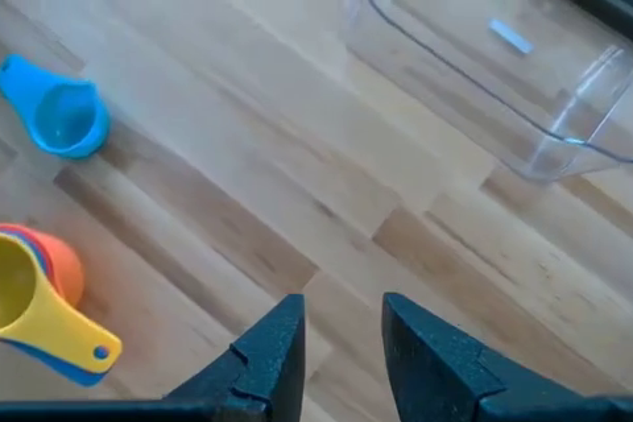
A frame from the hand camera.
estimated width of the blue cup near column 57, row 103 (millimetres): 60
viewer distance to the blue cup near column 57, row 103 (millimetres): 360
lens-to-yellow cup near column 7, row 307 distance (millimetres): 326
